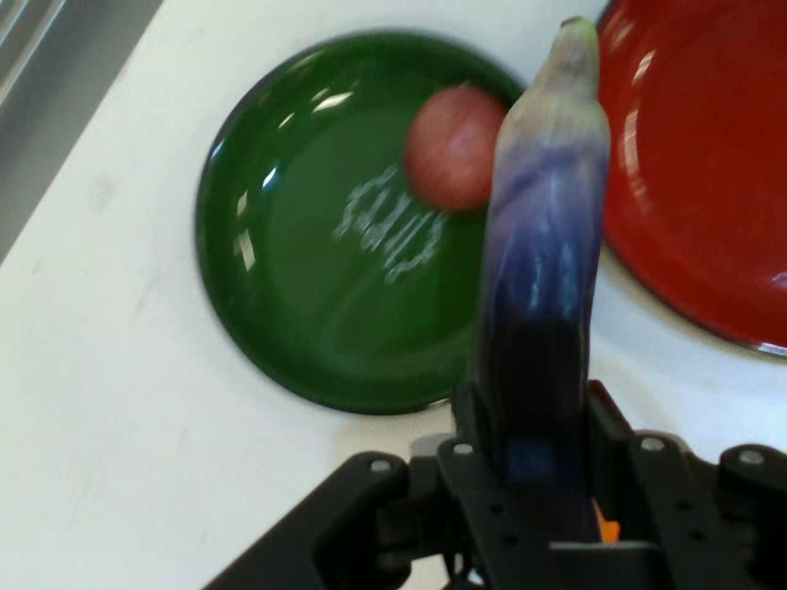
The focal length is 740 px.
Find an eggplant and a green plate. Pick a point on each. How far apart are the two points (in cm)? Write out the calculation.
Eggplant: pixel (541, 258), depth ~ 16.0 cm
Green plate: pixel (306, 283), depth ~ 44.9 cm
Gap in the image plane ~ 8.5 cm
Depth gap = 44.9 - 16.0 = 28.9 cm
Straight-line distance = sqrt(gap in the image plane**2 + depth gap**2) = sqrt(8.5**2 + 28.9**2) = 30.1 cm
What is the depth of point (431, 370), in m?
0.421
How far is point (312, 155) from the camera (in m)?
0.456
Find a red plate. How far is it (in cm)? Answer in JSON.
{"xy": [700, 172], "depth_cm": 40.2}
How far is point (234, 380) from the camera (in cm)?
46.2
